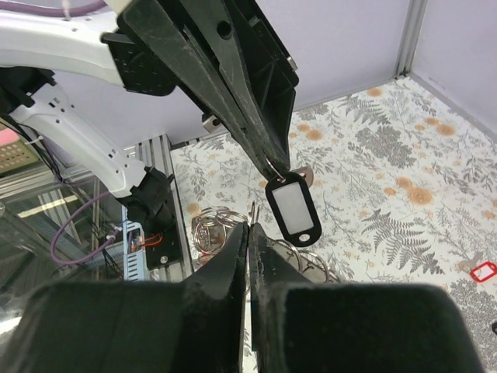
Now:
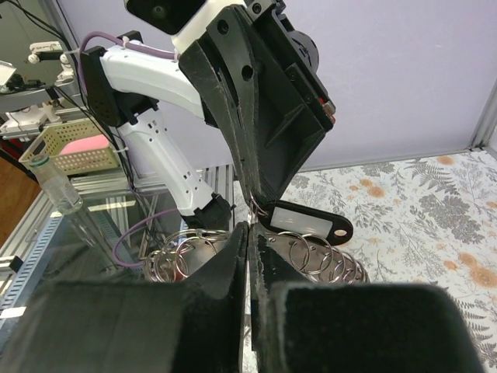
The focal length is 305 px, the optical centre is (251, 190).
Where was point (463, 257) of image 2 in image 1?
[400, 181]
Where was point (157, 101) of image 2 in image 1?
[52, 73]
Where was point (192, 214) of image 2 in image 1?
[129, 193]
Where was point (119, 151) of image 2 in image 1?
[33, 141]
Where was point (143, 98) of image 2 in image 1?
[32, 72]
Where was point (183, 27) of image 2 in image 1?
out of view
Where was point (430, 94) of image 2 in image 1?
[351, 26]
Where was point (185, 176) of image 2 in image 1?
[110, 155]
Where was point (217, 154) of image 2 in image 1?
[146, 125]
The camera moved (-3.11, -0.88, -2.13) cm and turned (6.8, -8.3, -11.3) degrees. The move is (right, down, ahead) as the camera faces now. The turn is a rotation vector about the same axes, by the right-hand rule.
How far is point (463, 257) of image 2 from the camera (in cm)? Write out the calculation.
Same point in image 1: (400, 181)
Lens distortion: small
Corrected for the turn = (400, 181) rotated by (-6.8, 8.3, 11.3) degrees = (456, 255)
Parallax in x = 456 - 463 = -7 px, too small to triangulate
Depth ≈ 59.5 cm
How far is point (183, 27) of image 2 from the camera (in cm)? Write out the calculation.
Same point in image 1: out of view, so can't triangulate
Depth ≈ 21.5 cm
